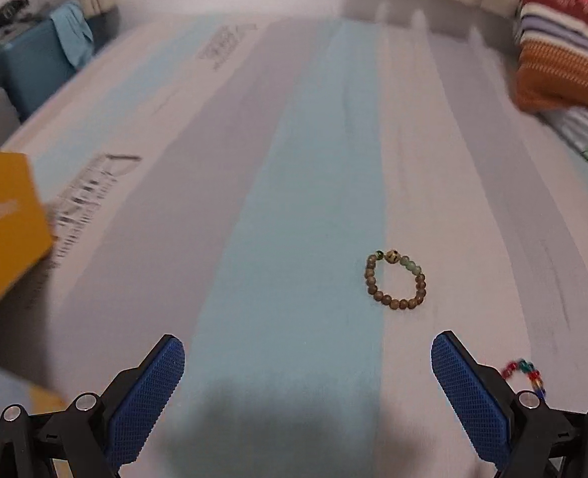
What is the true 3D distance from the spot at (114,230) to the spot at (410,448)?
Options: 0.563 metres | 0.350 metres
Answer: 0.350 metres
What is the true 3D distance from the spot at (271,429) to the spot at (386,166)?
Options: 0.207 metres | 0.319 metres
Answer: 0.319 metres
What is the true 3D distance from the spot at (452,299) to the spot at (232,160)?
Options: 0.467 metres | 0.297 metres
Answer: 0.297 metres
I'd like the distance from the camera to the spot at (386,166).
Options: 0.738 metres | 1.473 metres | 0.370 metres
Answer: 0.370 metres
